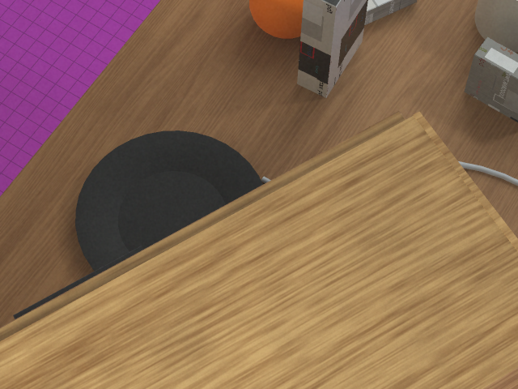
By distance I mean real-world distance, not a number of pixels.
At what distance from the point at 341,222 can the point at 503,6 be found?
0.652 meters

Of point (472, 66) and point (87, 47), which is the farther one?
point (87, 47)

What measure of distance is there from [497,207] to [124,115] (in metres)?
0.406

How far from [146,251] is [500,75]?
0.664 meters

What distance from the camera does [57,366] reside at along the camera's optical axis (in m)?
0.916

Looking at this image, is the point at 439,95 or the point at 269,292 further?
the point at 439,95

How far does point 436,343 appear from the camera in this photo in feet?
3.041

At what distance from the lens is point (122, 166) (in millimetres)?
1522

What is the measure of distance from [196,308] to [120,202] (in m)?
0.588

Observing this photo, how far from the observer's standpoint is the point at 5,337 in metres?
0.932

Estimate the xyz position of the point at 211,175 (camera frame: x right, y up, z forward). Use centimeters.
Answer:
(-4.9, 2.0, 152.4)

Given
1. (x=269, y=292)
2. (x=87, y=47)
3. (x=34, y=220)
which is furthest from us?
(x=87, y=47)

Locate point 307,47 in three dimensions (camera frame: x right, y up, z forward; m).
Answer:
(0.051, 0.152, 1.511)

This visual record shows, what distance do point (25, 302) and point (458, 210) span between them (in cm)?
62.0

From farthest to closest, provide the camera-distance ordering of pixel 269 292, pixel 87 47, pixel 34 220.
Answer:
1. pixel 87 47
2. pixel 34 220
3. pixel 269 292

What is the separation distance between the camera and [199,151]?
153.1 centimetres

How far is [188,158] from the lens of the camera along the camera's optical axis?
1530 millimetres

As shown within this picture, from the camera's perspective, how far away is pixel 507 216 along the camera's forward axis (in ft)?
4.971

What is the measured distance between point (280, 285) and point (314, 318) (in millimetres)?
31

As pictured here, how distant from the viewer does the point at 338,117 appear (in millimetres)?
1567

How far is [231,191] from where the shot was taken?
1.514 meters

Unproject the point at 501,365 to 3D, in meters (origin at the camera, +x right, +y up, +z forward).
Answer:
(0.153, -0.108, 0.921)
